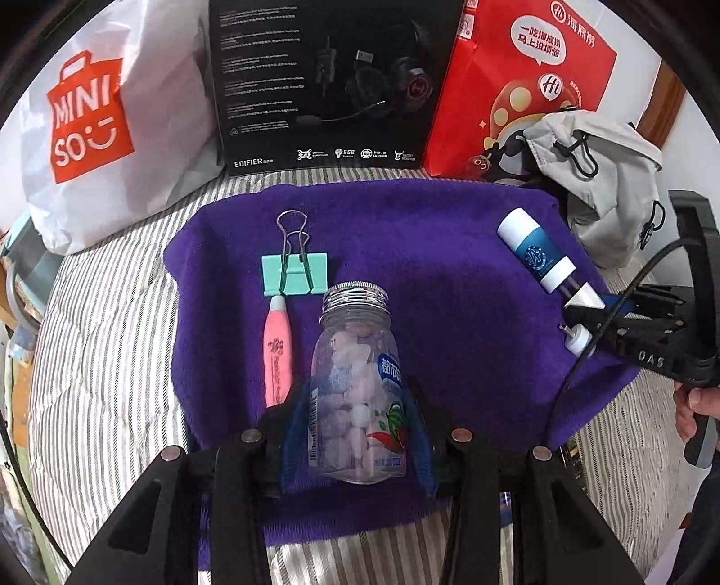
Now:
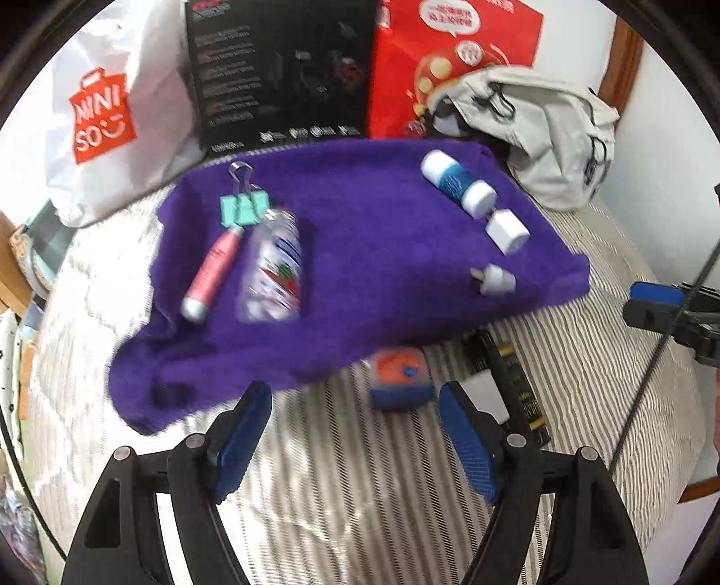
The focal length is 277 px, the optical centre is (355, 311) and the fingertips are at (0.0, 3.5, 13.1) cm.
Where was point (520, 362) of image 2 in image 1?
[579, 455]
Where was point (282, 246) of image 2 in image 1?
[386, 367]
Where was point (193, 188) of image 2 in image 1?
[215, 230]
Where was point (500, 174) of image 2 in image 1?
[571, 237]
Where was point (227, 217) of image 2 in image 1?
[270, 282]
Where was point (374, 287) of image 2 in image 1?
[455, 387]
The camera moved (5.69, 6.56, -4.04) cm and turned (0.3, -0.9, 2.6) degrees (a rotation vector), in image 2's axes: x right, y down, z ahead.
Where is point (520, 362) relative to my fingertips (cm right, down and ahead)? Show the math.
In image 1: (579, 455)
Lens distortion: too large to triangulate
Estimated depth ≈ 17.5 cm
Right of the camera ≈ 12.1 cm
Down from the camera ≈ 3.7 cm
From the fingertips = (right, down, depth) − fingertips = (12.1, 3.7, 17.5) − (0.0, 3.5, 13.1) = (12.1, 0.2, 4.4) cm
Between the fingers? no
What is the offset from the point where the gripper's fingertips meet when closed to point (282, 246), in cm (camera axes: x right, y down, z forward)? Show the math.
In image 1: (386, 367)
Lens distortion: small
With the camera's turn undone = (386, 367) rotated by (-0.3, 0.9, -2.6) degrees = (393, 367)
Disparity in y = 367 − 246 = 121 px
Pixels from centre = 367 − 311 = 56 px
Depth = (focal length × move down − pixels from centre × move ahead) / disparity = (277 × 6.56 − 56 × (-4.04)) / 121 = (1817.12 − (-226.24)) / 121 = 2043.36 / 121 = 16.9 cm
Right of the camera ≈ -4.6 cm
Down from the camera ≈ -4.1 cm
From the fingertips = (right, down, depth) − fingertips = (-4.6, -4.1, 16.9) − (0.0, 3.5, 13.1) = (-4.6, -7.6, 3.8) cm
Between the fingers? no
